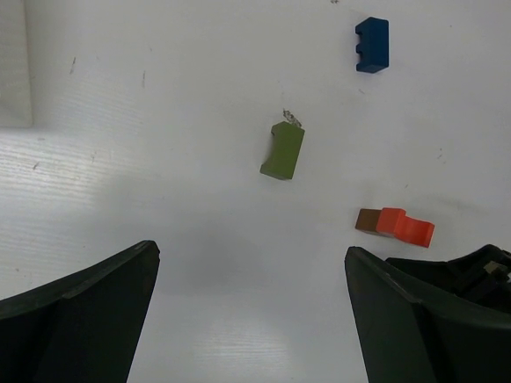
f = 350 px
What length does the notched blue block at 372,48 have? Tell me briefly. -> It's about 6.4cm long.
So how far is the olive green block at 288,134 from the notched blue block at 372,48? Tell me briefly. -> Close to 16.8cm.
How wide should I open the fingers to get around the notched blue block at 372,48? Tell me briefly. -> That'd be about 3.8cm.
